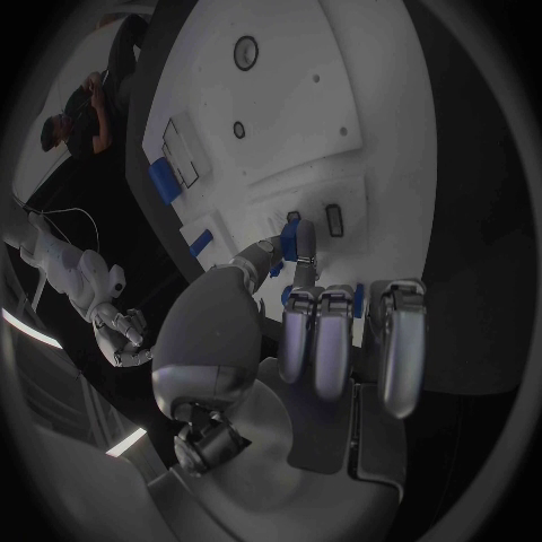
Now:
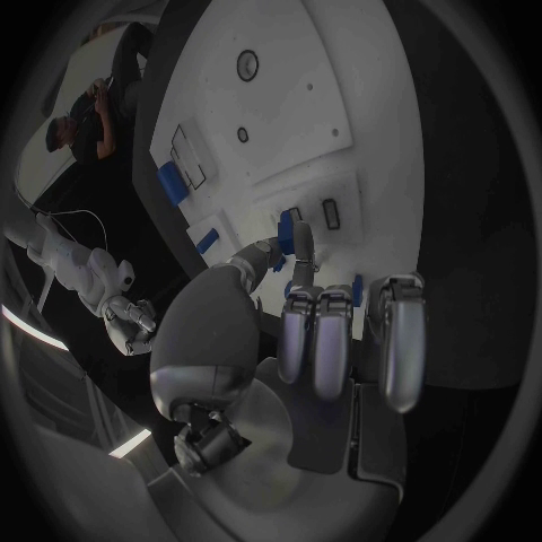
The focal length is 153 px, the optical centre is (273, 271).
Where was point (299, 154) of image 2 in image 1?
[302, 153]
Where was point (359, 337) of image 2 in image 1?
[359, 343]
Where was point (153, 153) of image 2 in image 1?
[145, 148]
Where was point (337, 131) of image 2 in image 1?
[345, 130]
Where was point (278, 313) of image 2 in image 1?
[278, 316]
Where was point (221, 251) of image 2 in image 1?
[216, 253]
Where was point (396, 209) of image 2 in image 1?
[404, 218]
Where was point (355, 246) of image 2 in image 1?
[358, 254]
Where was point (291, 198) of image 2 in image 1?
[292, 201]
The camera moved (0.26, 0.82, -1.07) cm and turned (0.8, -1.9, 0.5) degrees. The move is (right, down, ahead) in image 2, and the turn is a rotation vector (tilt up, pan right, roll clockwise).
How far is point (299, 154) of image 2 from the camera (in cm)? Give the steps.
Match in image 1: (302, 153)
Lens distortion: too large to triangulate
Estimated depth ~ 10.8 cm
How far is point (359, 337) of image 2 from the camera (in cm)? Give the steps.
Match in image 1: (359, 343)
Lens distortion: too large to triangulate
Estimated depth ~ 21.5 cm
